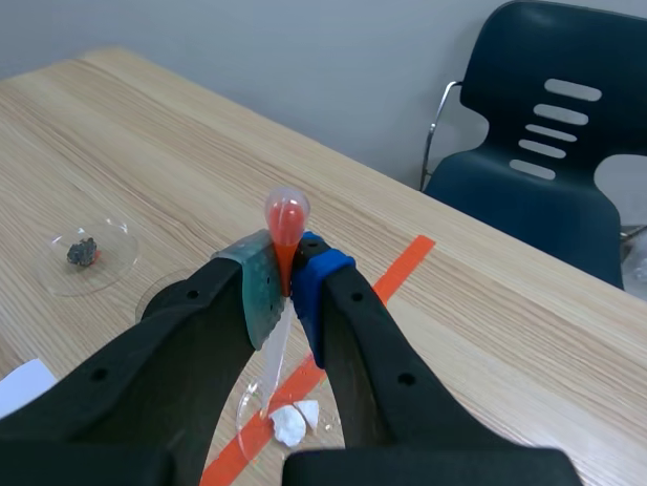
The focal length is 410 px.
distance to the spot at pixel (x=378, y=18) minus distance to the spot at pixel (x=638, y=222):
-28.8 centimeters
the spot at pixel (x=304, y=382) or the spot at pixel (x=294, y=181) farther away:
The spot at pixel (x=294, y=181)
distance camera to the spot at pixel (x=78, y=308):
35.4 centimeters
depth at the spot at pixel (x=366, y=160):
118.5 centimeters
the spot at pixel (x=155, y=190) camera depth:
46.3 centimeters
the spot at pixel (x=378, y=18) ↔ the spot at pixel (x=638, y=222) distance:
95.8 centimeters
